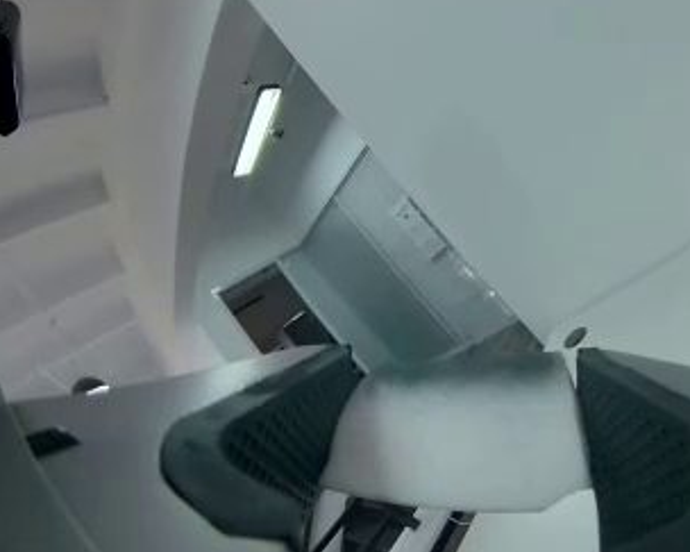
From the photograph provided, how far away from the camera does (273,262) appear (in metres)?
4.981

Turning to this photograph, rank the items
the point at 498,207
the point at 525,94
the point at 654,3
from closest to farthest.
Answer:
the point at 654,3 → the point at 525,94 → the point at 498,207

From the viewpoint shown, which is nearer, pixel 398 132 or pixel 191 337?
pixel 398 132

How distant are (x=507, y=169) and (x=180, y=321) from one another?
395.8 cm

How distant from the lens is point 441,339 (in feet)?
14.087

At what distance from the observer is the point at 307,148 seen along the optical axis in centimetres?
394.5

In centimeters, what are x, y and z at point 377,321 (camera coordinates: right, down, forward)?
(43.9, 63.2, 491.6)

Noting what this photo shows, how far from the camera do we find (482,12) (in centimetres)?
50.6

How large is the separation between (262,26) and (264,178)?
3.325m

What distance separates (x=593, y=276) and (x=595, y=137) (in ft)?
1.033

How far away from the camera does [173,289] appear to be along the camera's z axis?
9.953ft

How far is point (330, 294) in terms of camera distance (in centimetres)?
513.3

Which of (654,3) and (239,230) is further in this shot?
(239,230)

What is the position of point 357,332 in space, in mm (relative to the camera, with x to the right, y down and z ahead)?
(162, 796, 5040)

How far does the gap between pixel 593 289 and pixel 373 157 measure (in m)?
3.180

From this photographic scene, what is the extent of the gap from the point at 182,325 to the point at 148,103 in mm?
2793

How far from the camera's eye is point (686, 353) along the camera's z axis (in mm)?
329

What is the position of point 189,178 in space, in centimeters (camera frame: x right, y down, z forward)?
(-85.2, -47.9, 184.2)

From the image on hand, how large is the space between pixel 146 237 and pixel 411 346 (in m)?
3.354

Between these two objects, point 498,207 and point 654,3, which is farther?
point 498,207

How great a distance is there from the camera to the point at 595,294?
644 millimetres

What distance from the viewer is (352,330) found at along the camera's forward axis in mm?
5042

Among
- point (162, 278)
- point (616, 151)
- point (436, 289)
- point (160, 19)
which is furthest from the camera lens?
point (436, 289)
